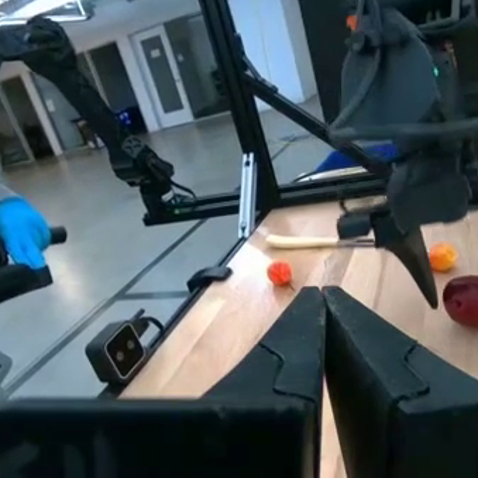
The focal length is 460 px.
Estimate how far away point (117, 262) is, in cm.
314.1
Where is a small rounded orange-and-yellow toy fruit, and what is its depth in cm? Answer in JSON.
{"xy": [443, 254], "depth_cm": 47.7}
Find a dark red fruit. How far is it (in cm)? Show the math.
Location: (471, 299)
Edges: (471, 275), (471, 326)
Apparent size = 326 − 275 = 51 px
True size ≈ 4.3 cm
Distance = focal length × true size / apparent size = 460 × 4.3 / 51 = 38.8 cm
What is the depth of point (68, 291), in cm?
291.9
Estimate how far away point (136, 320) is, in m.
0.48
